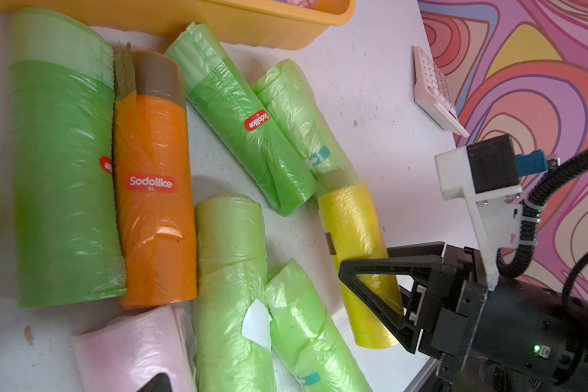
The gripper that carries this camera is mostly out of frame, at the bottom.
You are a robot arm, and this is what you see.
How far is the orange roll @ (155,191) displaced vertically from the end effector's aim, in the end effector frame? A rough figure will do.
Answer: up: 31mm
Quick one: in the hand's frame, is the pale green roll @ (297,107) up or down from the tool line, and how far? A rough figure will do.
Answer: up: 65mm
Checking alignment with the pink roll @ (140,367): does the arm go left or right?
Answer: left
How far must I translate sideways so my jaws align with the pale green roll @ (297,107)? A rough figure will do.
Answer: left: 10mm
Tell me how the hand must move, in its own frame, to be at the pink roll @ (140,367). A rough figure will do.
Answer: left: 87mm, down: 37mm and forward: 38mm
